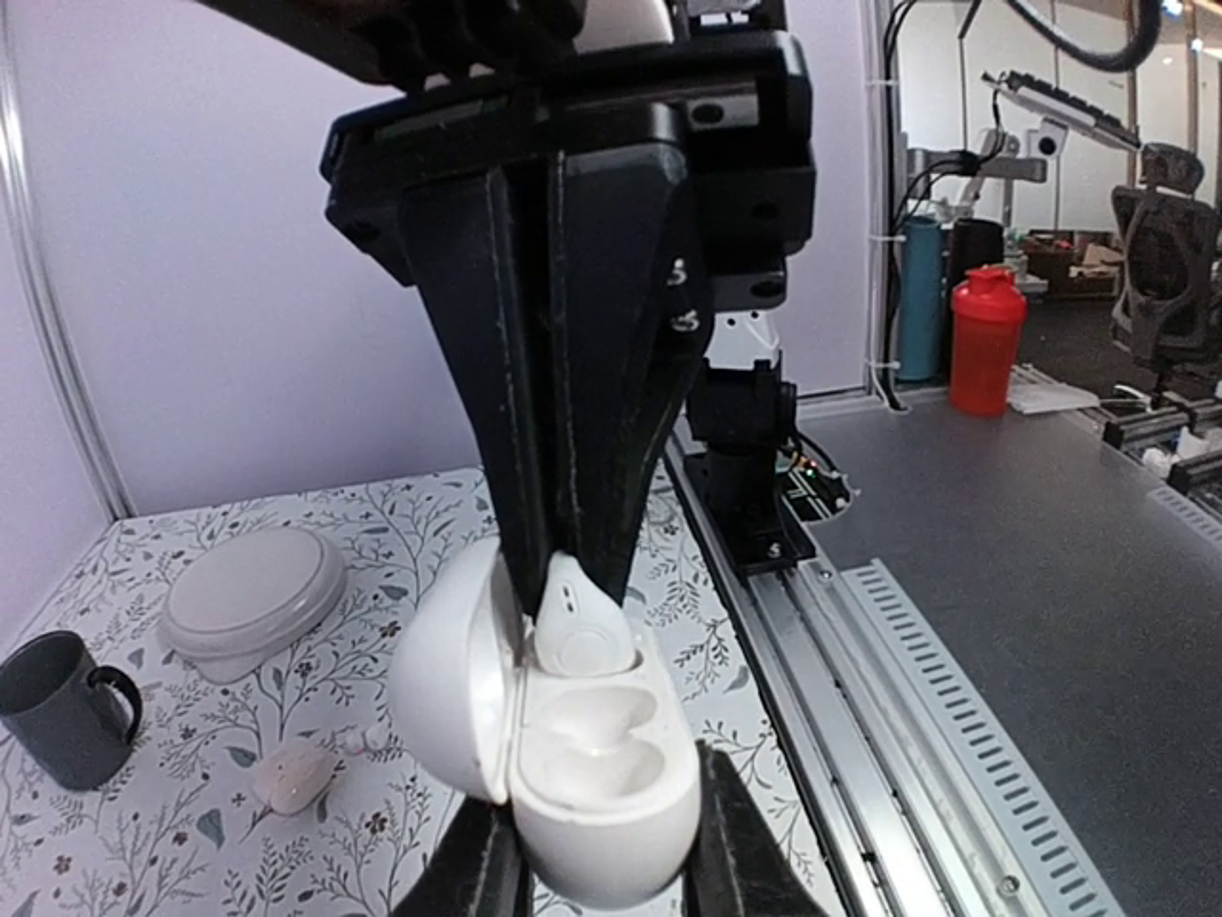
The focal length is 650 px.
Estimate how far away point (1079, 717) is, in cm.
31.1
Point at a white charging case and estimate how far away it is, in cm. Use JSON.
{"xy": [592, 759], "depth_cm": 7.6}
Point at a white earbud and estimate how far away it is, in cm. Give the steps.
Position in the image: (583, 635)
Endpoints: (539, 615), (625, 615)
Size in the image = 625 - 539 = 86 px
True size ~ 1.4 cm
Distance from the camera = focal length * true size / size in the image = 650 * 1.4 / 86 = 10.6 cm
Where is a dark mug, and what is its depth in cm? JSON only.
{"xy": [62, 707], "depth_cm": 29.7}
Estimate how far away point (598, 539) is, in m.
0.106
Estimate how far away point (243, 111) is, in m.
0.555
